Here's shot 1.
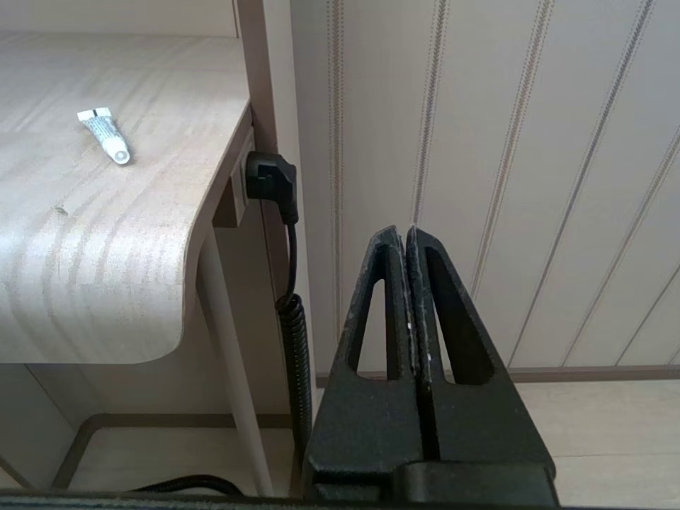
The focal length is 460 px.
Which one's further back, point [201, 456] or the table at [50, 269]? The farther one is point [201, 456].
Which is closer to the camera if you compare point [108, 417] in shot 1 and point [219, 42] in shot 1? Pretty sure it's point [219, 42] in shot 1.
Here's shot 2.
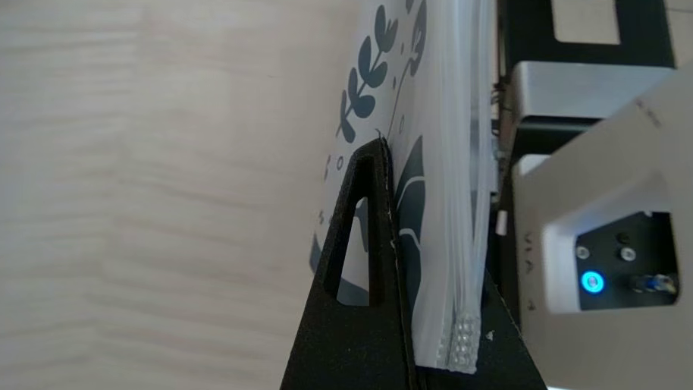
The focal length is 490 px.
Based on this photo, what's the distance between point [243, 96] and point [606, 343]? 230 millimeters or so.
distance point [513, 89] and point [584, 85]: Just about 59 millimeters.
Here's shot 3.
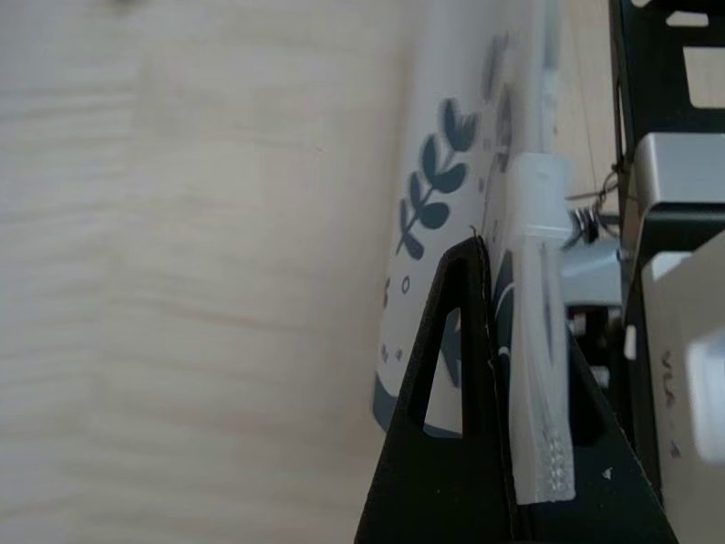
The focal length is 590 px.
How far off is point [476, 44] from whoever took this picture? Point [476, 44] sits about 134 millimeters away.
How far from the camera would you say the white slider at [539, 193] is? I'd estimate 81 millimeters.
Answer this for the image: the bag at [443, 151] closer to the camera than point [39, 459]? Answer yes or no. Yes.
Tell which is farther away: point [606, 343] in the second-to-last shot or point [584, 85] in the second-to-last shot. Point [584, 85] in the second-to-last shot.
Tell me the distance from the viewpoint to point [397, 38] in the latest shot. Roughly 233 millimeters from the viewpoint.
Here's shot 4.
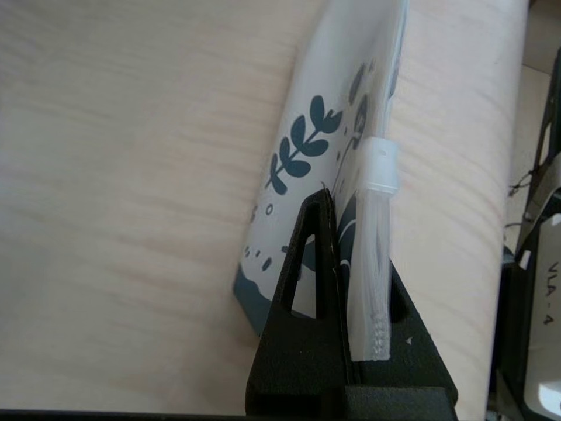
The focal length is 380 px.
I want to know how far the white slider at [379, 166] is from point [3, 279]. About 148 millimeters.
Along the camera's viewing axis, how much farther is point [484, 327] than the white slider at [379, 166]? Around 84 millimeters, I think.
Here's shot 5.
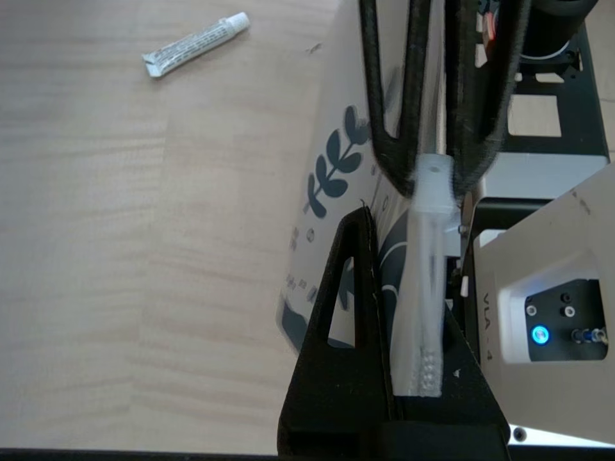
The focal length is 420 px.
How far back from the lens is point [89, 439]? 211 millimeters.
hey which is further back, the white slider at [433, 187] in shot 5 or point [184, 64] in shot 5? Point [184, 64] in shot 5 is further.
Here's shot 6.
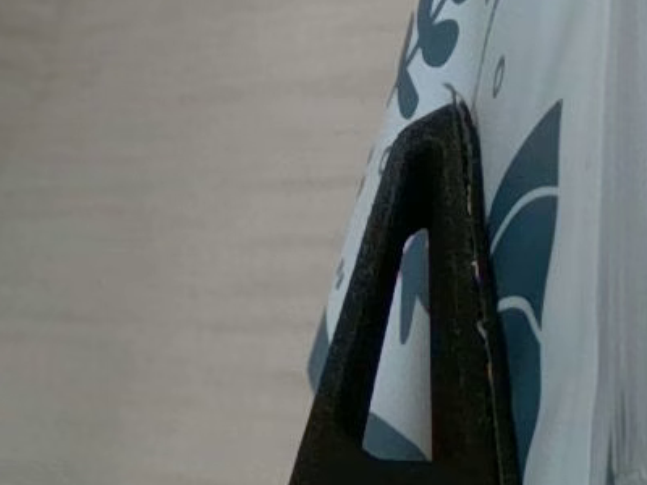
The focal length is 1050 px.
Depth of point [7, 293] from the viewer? 298 millimeters, roughly.
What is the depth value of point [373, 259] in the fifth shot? About 99 millimeters from the camera.
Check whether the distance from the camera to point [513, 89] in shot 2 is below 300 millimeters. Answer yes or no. No.
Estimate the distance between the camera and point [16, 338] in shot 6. Close to 292 millimeters.
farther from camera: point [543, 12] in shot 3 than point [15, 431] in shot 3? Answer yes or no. No.
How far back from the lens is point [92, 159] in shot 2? Looks like 225 millimeters.
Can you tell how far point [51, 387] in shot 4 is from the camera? Somewhere near 136 millimeters.
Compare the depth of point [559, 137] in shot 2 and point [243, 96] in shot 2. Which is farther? point [559, 137] in shot 2
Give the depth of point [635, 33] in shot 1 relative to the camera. Roughly 548 millimeters.
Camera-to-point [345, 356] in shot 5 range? About 81 millimeters.
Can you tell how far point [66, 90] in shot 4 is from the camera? Roughly 190 millimeters.
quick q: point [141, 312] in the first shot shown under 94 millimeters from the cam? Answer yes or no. No.
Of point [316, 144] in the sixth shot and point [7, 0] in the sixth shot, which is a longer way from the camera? Point [7, 0] in the sixth shot is further away.
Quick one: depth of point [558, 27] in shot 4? Approximately 1242 millimeters.
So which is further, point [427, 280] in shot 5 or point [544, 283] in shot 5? It would be point [544, 283] in shot 5.
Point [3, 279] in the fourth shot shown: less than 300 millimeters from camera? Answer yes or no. Yes.
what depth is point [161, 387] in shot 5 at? 218 millimeters, roughly.
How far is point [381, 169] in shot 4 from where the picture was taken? Close to 80 millimeters.
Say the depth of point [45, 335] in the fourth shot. About 143 millimeters from the camera.
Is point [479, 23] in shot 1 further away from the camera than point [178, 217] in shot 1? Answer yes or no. Yes.
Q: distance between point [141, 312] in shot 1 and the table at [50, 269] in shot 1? Close to 48 millimeters.
